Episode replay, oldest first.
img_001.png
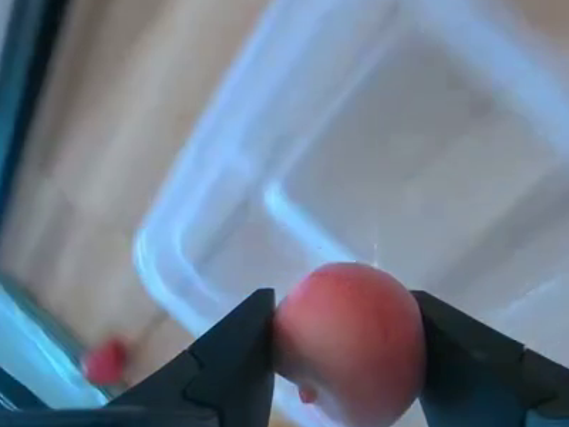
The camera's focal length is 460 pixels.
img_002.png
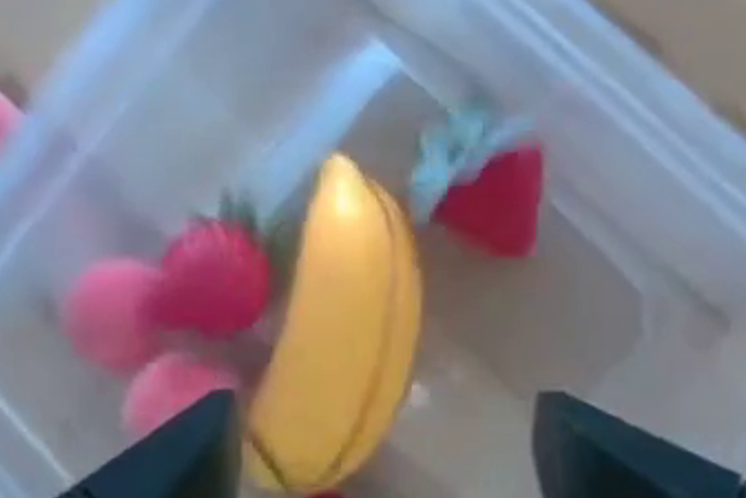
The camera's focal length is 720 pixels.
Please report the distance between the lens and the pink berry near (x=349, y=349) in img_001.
The pink berry near (x=349, y=349) in img_001 sits about 0.084 m away.

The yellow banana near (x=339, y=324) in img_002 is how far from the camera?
I'd estimate 0.190 m.

